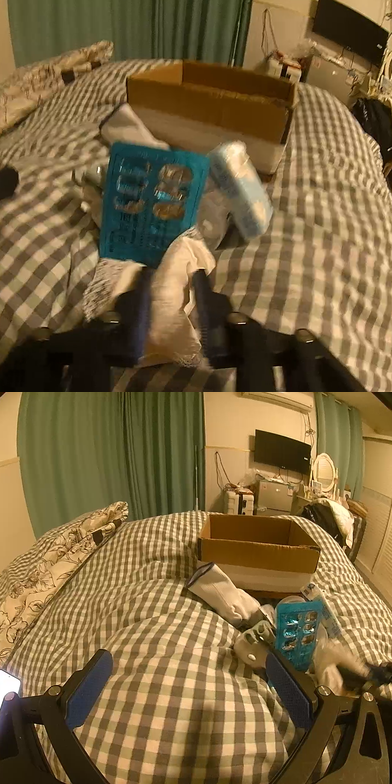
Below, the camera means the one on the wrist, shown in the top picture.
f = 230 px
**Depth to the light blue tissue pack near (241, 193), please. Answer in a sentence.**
From the viewpoint of this photo, the light blue tissue pack near (241, 193) is 6.5 inches away.

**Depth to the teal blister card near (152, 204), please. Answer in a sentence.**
From the viewpoint of this photo, the teal blister card near (152, 204) is 6.2 inches away.

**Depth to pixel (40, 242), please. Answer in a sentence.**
From the viewpoint of this photo, pixel (40, 242) is 5.5 inches away.

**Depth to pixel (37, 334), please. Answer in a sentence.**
From the viewpoint of this photo, pixel (37, 334) is 2.2 inches away.

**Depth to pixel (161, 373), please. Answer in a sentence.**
From the viewpoint of this photo, pixel (161, 373) is 3.8 inches away.

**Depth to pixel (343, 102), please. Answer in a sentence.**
From the viewpoint of this photo, pixel (343, 102) is 59.0 inches away.

